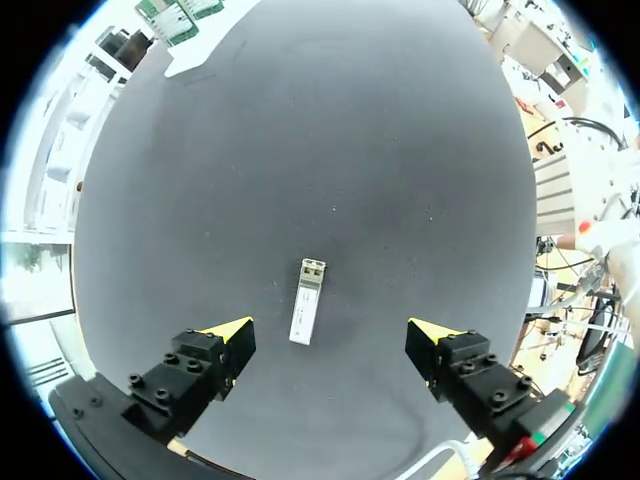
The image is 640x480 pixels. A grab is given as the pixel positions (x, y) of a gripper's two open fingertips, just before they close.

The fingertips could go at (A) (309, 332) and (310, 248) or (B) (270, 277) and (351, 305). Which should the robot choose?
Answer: B

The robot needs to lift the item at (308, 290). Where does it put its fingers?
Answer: [[280, 296], [334, 308]]

